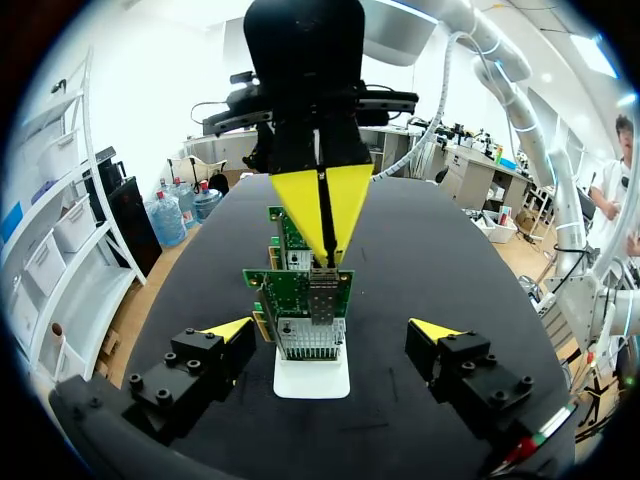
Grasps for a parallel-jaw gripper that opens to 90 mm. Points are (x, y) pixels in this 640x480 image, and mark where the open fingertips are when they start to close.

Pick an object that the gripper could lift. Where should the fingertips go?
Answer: [[245, 315], [364, 304]]

